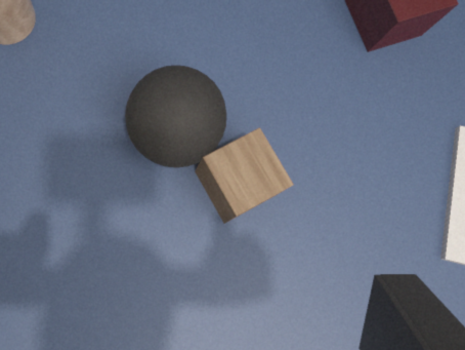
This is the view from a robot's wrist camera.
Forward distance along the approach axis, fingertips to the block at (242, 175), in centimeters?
I'd say 18.0 centimeters.

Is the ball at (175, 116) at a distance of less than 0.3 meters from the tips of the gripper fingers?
yes

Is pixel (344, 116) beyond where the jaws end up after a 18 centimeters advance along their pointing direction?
yes

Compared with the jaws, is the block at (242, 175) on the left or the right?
Going by the photo, right.

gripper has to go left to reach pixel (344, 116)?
no

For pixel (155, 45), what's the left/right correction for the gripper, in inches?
0.5 inches left to line up with pixel (155, 45).

